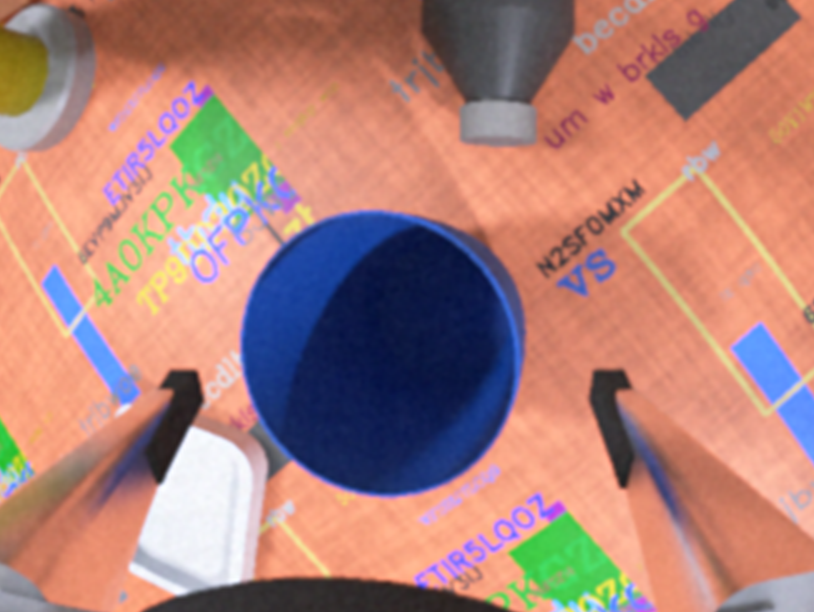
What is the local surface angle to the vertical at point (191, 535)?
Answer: 90°
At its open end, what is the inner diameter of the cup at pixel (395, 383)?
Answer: 0.08 m
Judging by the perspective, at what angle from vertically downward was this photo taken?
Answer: 16°
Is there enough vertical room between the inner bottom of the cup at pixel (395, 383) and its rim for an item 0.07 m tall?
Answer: yep
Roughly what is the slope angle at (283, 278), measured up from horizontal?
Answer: 89°
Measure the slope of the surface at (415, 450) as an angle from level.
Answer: 88°
